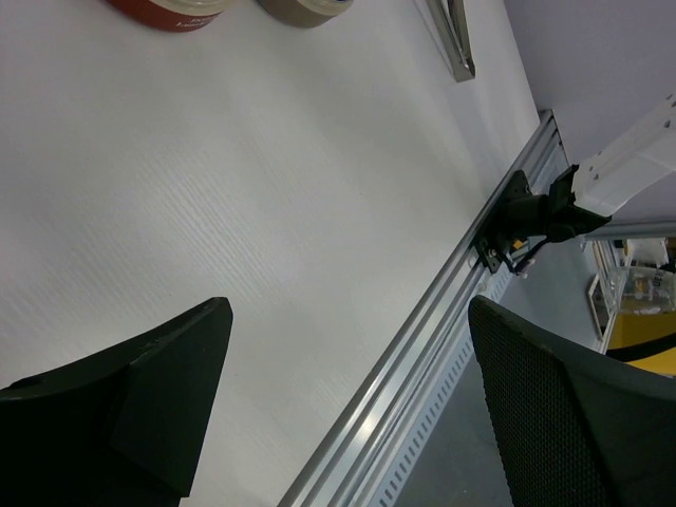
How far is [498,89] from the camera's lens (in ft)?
2.17

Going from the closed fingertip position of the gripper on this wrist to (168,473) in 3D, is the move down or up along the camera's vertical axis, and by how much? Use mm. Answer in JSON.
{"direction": "down", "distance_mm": 35}

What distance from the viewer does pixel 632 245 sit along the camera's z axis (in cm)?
114.4

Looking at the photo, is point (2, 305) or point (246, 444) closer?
point (2, 305)

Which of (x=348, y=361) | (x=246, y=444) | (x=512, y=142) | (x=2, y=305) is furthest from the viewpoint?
(x=512, y=142)

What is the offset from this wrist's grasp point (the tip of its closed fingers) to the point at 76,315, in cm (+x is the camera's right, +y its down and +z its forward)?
(-17.1, 2.0, 11.1)

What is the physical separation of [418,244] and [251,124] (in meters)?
0.25

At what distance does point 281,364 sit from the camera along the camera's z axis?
0.37 m

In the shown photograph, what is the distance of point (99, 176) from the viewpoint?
271mm

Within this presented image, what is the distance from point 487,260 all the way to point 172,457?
56.6cm

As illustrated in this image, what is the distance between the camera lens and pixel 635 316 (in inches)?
44.59

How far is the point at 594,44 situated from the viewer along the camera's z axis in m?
0.70

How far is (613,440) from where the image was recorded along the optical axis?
0.07m

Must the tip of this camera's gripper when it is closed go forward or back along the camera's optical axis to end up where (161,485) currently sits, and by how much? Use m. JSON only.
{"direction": "back", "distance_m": 0.052}

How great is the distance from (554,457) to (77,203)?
0.944ft

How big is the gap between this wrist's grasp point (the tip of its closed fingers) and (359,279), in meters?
0.29

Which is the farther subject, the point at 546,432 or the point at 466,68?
the point at 466,68

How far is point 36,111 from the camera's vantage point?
0.815ft

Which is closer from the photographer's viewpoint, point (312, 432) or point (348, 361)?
point (312, 432)

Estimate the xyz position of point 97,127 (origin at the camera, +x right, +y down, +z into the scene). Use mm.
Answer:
(-163, -84, 271)

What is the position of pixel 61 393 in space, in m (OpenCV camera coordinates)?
(-0.045, 0.022, 0.065)

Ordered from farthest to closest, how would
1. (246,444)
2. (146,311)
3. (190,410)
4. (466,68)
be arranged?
(466,68)
(246,444)
(146,311)
(190,410)

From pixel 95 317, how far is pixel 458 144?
48.9 centimetres

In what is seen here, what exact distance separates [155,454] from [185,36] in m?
0.31

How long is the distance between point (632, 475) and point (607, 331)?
3.700ft

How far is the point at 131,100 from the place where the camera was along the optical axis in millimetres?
285

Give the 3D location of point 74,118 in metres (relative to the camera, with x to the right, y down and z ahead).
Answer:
(-0.172, -0.087, 0.262)
